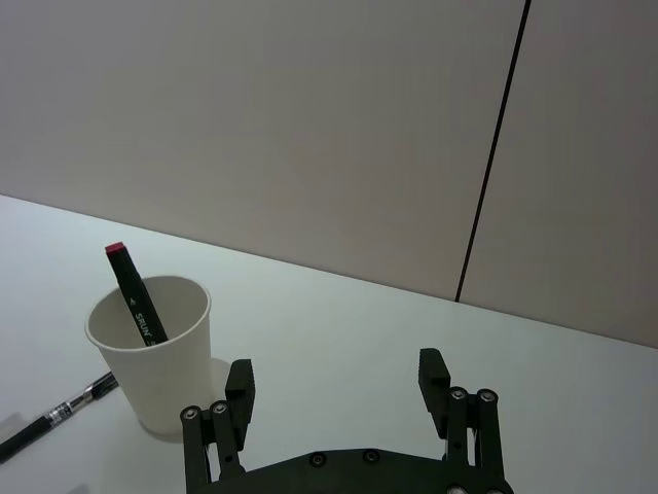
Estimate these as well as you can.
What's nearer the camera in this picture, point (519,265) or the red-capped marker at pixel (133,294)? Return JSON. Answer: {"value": "red-capped marker at pixel (133,294)"}
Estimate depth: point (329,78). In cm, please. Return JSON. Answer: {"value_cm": 41.4}
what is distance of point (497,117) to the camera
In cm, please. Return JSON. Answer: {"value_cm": 37.5}
